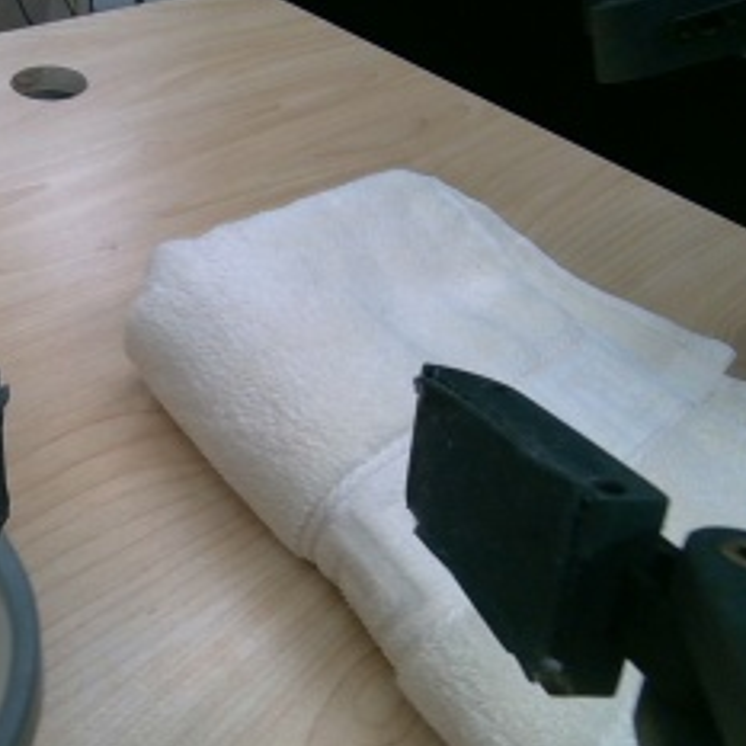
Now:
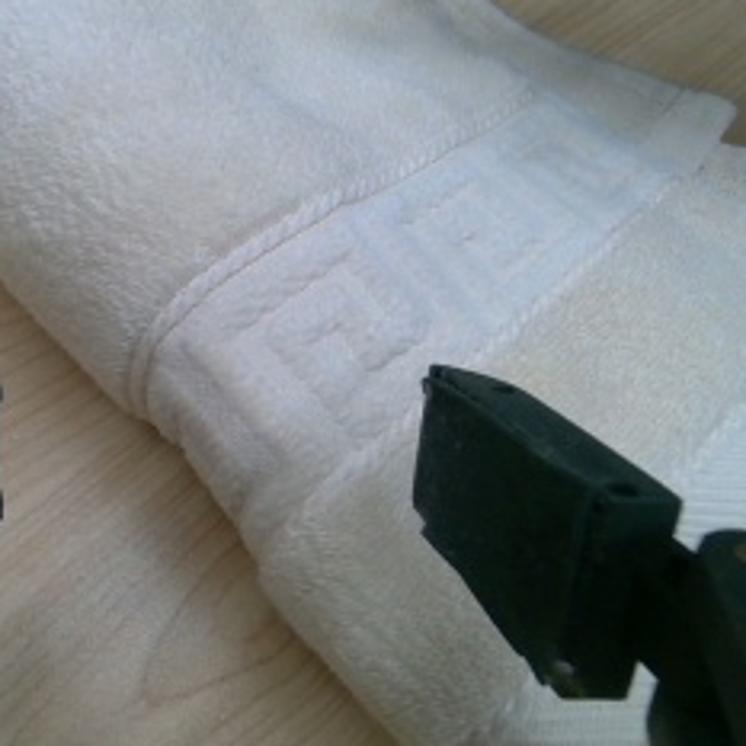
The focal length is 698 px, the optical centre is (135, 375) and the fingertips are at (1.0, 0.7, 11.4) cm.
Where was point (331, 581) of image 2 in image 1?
[456, 679]
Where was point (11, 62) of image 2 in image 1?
[224, 306]
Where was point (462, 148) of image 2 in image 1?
[530, 376]
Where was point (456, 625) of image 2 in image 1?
[540, 718]
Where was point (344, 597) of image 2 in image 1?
[465, 691]
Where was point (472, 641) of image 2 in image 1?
[552, 727]
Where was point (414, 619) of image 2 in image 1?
[514, 709]
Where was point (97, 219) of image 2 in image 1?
[290, 422]
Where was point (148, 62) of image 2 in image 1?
[318, 313]
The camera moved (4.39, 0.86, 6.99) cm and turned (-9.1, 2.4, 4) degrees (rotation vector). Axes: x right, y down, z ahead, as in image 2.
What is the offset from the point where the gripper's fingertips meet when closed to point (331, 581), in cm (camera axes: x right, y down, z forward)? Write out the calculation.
Match in image 1: (456, 679)
Lens distortion: small
With the camera's turn undone = (456, 679) rotated by (9.1, -2.4, -4) degrees = (421, 531)
Shift in x = 421 − 331 = 90 px
Pixels from centre = 421 − 135 = 286 px
Depth = (focal length × move right − pixels from centre × move ahead) / shift = (698 × 4.39 − 286 × 6.99) / 90 = (3064.22 − 1999.14) / 90 = 1065.08 / 90 = 11.8 cm
Right of the camera = (x − centre x) × depth / focal length = (331 − 135) × 11.8 / 698 = 3.3 cm
Down from the camera = (y − centre y) × depth / focal length = (581 − 375) × 11.8 / 698 = 3.5 cm
From the fingertips = (right, down, depth) − fingertips = (3.3, 3.5, 11.8) − (1.0, 0.7, 11.4) = (2.3, 2.8, 0.4) cm
Between the fingers? no
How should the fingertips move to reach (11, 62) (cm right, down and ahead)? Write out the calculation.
Match in image 1: (224, 306)
Lens distortion: small
With the camera's turn undone = (224, 306) rotated by (9.1, -2.4, -4) degrees = (187, 187)
Shift in x = 187 − 11 = 176 px
Pixels from centre = 187 − 135 = 52 px
Depth = (focal length × move right − pixels from centre × move ahead) / shift = (698 × 4.39 − 52 × 6.99) / 176 = (3064.22 − 363.48) / 176 = 2700.74 / 176 = 15.3 cm
Right of the camera = (x − centre x) × depth / focal length = (11 − 135) × 15.3 / 698 = -2.7 cm
Down from the camera = (y − centre y) × depth / focal length = (62 − 375) × 15.3 / 698 = -6.9 cm
From the fingertips = (right, down, depth) − fingertips = (-2.7, -6.9, 15.3) − (1.0, 0.7, 11.4) = (-3.7, -7.6, 3.9) cm
Between the fingers? no
